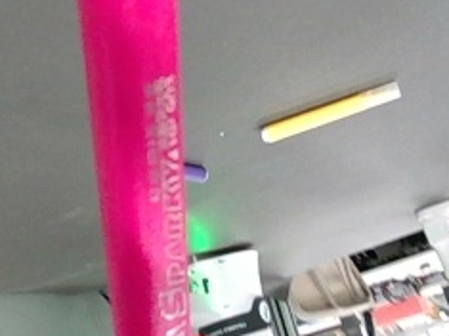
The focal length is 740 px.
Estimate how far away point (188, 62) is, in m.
0.502
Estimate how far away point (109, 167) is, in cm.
12.5
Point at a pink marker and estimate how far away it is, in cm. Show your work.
Position in the image: (136, 193)
Opposite edges: (103, 234), (187, 229)
Size in pixels = √((187 − 103)² + (234 − 229)²) = 84 px
Actual size ≈ 1.5 cm
Depth = focal length × actual size ÷ size in pixels = 740 × 1.5 ÷ 84 = 13.2 cm
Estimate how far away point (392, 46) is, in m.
0.581
